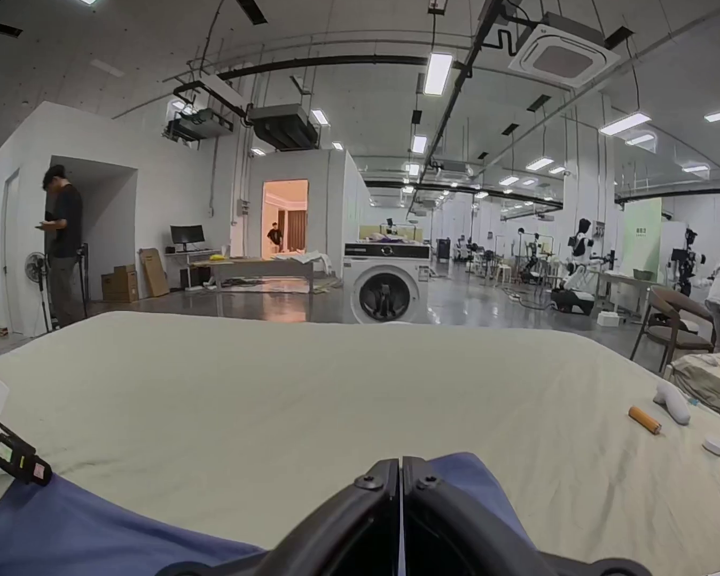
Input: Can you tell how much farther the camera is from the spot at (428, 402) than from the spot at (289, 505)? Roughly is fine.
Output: 0.2 meters
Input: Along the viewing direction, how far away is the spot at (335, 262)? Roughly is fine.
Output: 7.0 meters
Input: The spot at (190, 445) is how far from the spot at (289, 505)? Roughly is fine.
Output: 0.2 meters
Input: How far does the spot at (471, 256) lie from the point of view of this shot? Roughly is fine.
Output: 7.3 meters
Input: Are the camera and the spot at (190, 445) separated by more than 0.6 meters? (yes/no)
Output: No
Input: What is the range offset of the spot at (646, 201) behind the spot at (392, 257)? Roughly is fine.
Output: 1.4 meters
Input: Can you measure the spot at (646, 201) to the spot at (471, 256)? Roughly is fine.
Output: 4.4 meters
